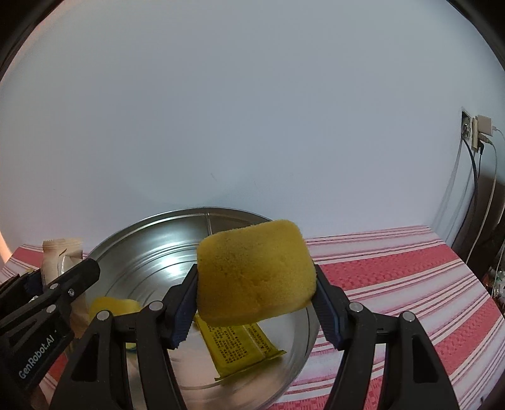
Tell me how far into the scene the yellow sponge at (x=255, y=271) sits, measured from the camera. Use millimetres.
94 mm
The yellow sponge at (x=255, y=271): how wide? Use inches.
2.4 in
